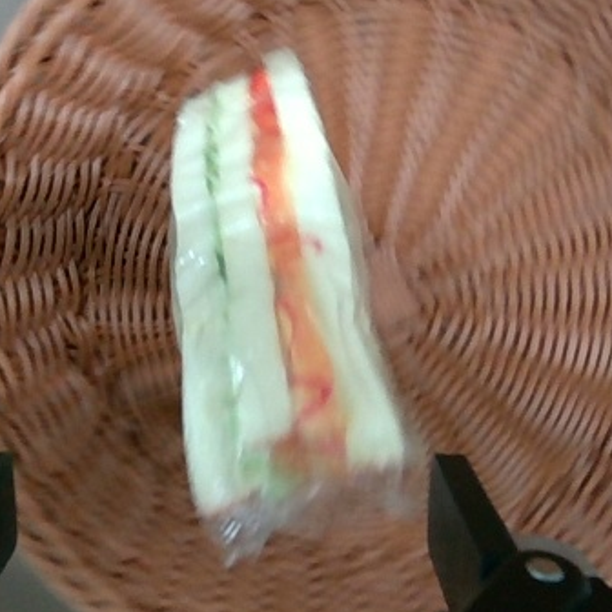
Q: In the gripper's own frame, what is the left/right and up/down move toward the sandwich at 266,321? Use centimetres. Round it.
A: right 1 cm, then up 3 cm
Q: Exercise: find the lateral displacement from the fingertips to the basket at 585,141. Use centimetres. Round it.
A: right 12 cm
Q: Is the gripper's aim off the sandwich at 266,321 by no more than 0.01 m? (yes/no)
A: no
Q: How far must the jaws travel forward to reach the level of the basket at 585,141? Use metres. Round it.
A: approx. 0.10 m
